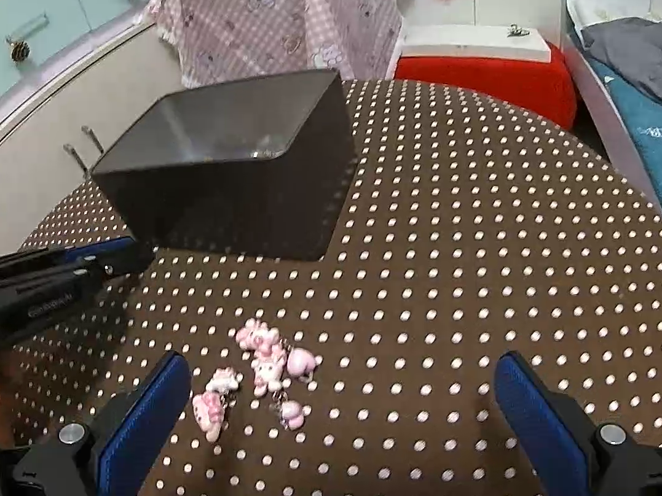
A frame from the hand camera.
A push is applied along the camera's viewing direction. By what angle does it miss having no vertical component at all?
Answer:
~47°
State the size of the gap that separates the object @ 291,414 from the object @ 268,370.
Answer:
~1.0 centimeters
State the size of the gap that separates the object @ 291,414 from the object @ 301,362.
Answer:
~1.4 centimeters
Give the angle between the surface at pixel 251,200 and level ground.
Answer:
~88°
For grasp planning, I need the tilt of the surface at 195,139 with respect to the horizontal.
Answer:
~1°
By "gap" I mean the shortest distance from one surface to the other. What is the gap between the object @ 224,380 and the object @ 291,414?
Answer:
~2.5 centimeters
